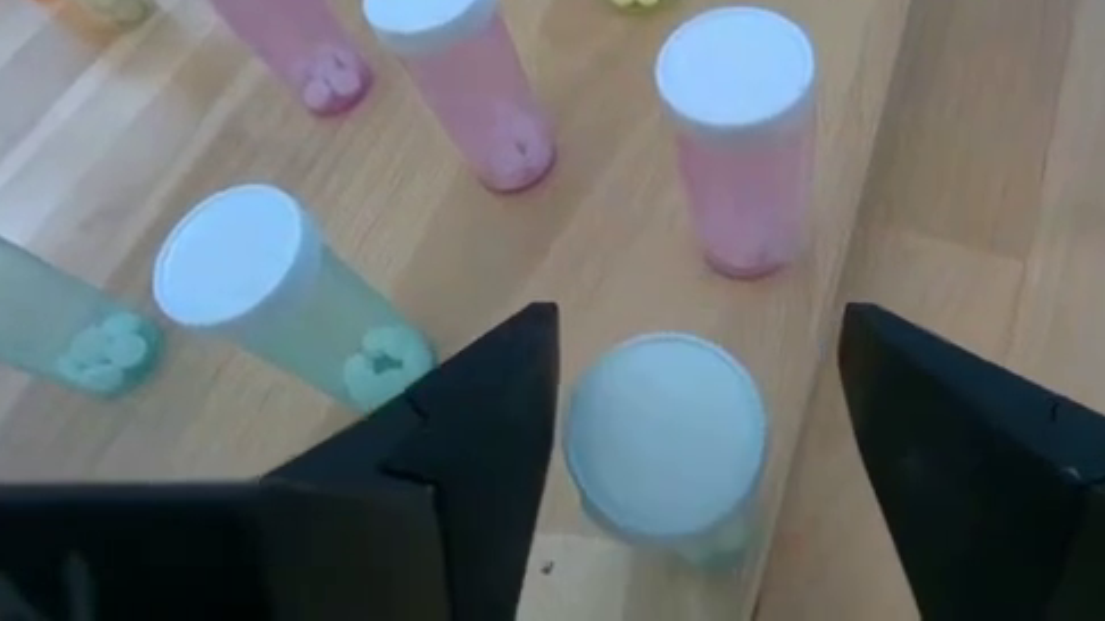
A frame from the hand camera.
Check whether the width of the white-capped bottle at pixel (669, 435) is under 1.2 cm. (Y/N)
N
